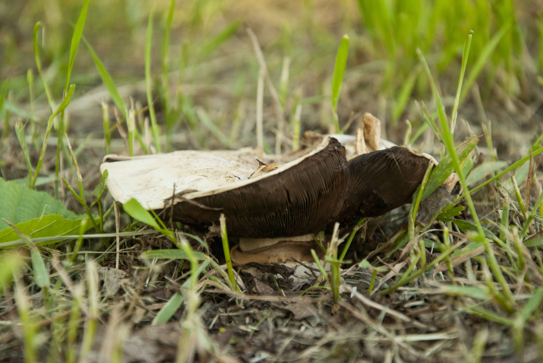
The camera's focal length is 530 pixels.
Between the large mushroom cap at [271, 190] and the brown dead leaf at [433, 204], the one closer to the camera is the large mushroom cap.
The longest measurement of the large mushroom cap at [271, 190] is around 9.7 cm.
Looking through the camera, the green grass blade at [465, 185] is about 16.0 cm away.
